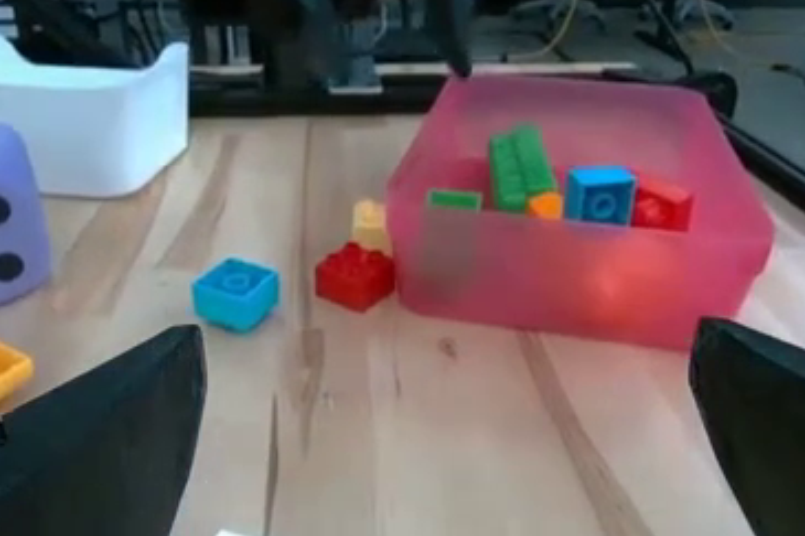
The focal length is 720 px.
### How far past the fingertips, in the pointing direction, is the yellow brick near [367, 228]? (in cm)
The yellow brick near [367, 228]: 30.9 centimeters.

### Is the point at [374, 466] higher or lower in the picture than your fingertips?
In the picture, the point at [374, 466] appears lower than the fingertips.

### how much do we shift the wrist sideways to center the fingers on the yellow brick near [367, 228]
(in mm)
My estimate is 29 millimeters to the left.

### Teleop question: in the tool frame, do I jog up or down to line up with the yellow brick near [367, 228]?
It's down.

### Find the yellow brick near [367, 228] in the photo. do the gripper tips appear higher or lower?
In the photo, the gripper tips appear lower than the yellow brick near [367, 228].

